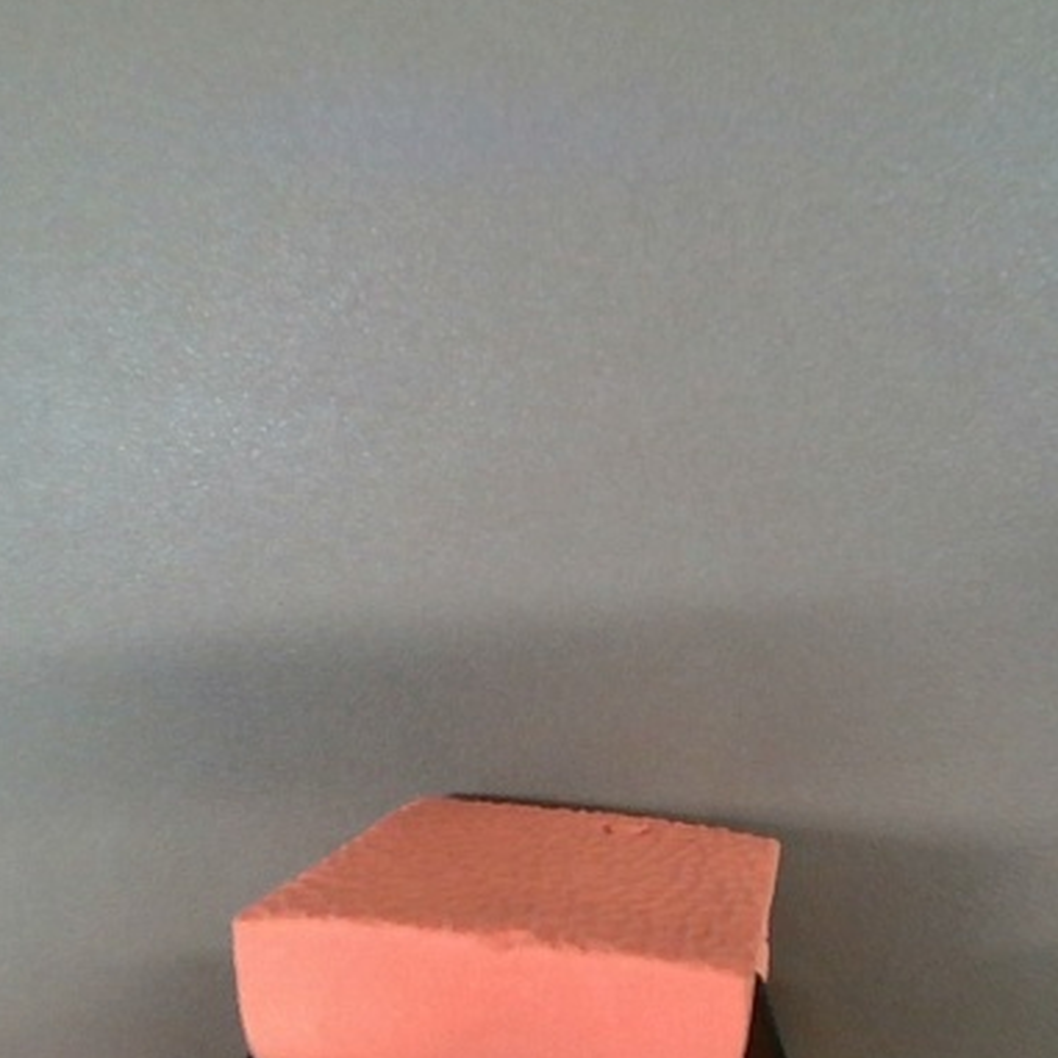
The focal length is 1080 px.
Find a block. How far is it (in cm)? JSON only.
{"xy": [495, 1003], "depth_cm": 11.1}
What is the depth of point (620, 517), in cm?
16.8
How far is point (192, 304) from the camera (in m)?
0.18
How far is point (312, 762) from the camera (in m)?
0.19
